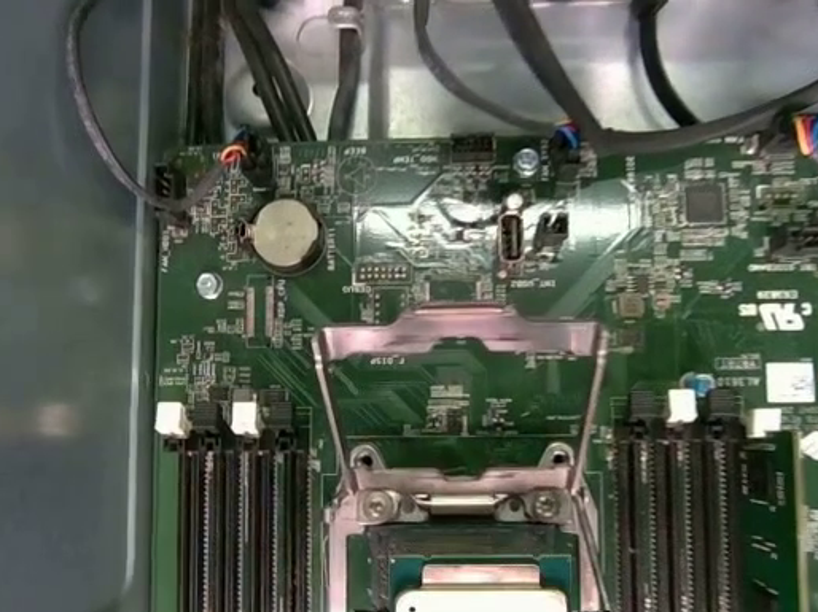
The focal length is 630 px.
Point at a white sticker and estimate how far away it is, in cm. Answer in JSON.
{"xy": [788, 380], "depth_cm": 17.9}
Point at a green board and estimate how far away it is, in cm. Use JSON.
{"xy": [742, 269], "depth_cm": 18.2}
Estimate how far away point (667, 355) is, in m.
0.18
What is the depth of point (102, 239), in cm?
16.4
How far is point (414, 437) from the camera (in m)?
0.18
